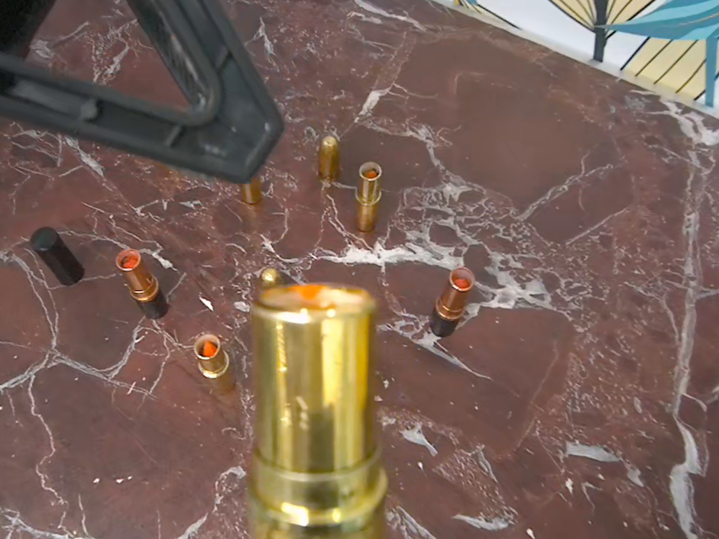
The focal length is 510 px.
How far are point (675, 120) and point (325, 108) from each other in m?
0.323

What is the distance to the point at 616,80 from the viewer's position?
0.537m

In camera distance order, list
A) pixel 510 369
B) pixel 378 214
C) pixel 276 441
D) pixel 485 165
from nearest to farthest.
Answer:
pixel 276 441
pixel 510 369
pixel 378 214
pixel 485 165

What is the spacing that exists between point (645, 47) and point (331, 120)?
321mm

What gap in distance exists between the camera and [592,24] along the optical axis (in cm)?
56.1

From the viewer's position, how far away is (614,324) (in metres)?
0.403

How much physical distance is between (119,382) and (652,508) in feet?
1.194

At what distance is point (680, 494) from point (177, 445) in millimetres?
329

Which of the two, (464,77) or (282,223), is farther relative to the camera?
(464,77)

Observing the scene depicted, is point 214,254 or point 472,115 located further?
point 472,115

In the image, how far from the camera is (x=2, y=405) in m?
0.338

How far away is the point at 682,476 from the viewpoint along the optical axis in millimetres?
350

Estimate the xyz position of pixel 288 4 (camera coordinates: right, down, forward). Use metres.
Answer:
(-0.082, -0.269, 0.575)

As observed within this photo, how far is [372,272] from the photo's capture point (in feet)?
1.351

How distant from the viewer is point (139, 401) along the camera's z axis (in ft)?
1.135

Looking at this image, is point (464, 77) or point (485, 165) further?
point (464, 77)

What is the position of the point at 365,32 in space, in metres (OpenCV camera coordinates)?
(0.002, -0.230, 0.557)

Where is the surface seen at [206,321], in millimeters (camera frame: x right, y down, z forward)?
(-118, 37, 381)

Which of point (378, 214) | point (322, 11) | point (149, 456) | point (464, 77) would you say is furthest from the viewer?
point (322, 11)

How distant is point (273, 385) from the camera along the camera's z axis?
6.2 centimetres

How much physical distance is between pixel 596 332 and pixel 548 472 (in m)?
0.110

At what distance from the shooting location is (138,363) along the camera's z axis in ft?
1.183

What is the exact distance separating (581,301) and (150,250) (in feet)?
1.122
